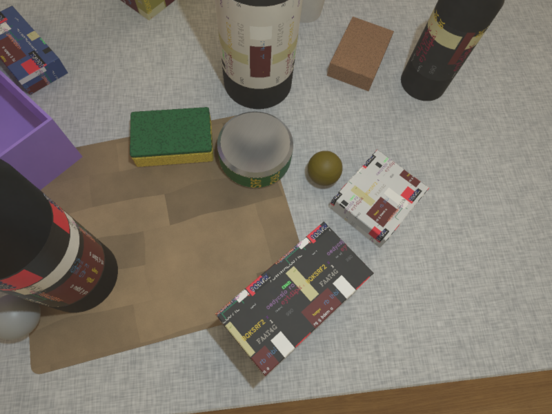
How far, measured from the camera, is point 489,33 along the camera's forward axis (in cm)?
57.9

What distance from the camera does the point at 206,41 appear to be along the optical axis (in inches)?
21.55

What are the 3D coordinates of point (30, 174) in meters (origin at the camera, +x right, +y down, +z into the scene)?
(-0.258, -0.034, 0.428)

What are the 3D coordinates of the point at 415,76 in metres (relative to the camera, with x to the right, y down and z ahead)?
(0.172, -0.161, 0.502)

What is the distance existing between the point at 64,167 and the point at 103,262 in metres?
0.15

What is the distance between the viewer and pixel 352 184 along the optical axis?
448mm

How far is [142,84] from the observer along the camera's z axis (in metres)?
0.52

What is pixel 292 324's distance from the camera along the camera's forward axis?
0.34m

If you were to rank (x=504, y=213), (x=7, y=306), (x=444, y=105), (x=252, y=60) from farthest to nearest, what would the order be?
(x=444, y=105) > (x=504, y=213) > (x=252, y=60) > (x=7, y=306)

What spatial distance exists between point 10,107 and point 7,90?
0.087 feet

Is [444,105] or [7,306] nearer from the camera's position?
[7,306]

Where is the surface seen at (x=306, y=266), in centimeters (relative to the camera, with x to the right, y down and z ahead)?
(2.7, 5.3, 36.0)

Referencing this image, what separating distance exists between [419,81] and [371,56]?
2.73 inches

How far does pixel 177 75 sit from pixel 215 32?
0.284ft

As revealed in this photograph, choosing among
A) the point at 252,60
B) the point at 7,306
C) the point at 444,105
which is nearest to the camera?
the point at 7,306

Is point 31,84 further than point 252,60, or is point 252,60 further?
point 31,84

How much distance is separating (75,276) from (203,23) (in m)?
0.39

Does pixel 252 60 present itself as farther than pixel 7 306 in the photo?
Yes

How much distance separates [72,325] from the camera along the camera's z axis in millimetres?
403

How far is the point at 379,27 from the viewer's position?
0.54 m

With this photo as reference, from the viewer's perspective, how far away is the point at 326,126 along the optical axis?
506mm

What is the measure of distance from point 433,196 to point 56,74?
1.586 ft

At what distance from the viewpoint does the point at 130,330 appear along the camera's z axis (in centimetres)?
40.3
